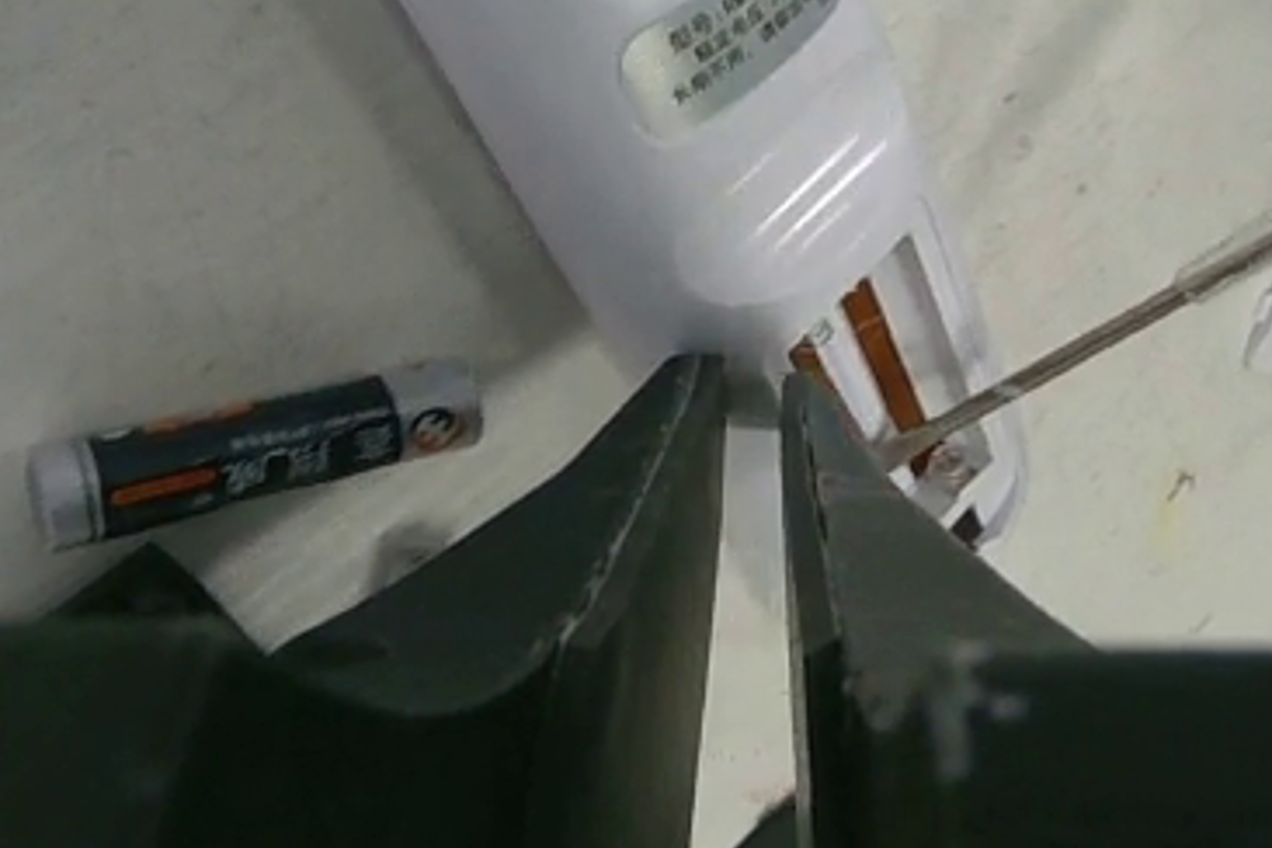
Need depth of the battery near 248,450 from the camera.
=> roughly 13.0 cm
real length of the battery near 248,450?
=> roughly 4.3 cm
